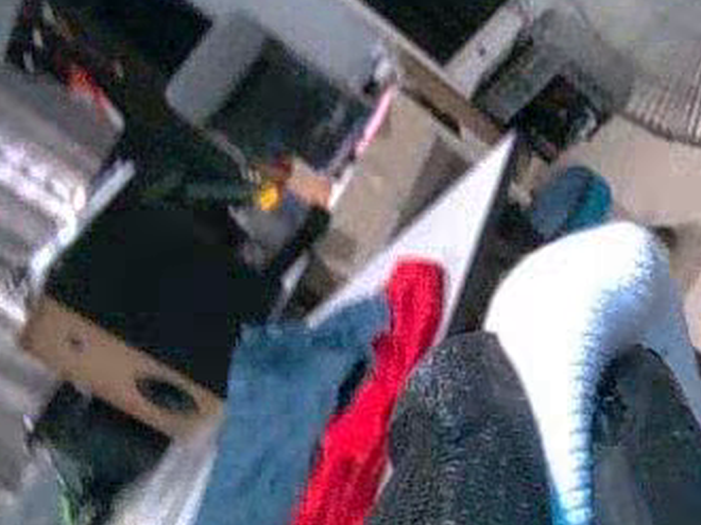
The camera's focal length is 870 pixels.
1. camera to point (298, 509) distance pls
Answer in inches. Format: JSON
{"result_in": 28.0}
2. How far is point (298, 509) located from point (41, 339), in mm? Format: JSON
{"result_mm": 859}
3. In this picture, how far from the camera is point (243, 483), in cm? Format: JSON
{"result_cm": 79.5}
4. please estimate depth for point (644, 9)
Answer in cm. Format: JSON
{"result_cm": 73.6}
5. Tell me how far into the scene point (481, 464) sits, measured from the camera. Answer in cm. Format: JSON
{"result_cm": 6.7}
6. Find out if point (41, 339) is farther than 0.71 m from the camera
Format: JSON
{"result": true}
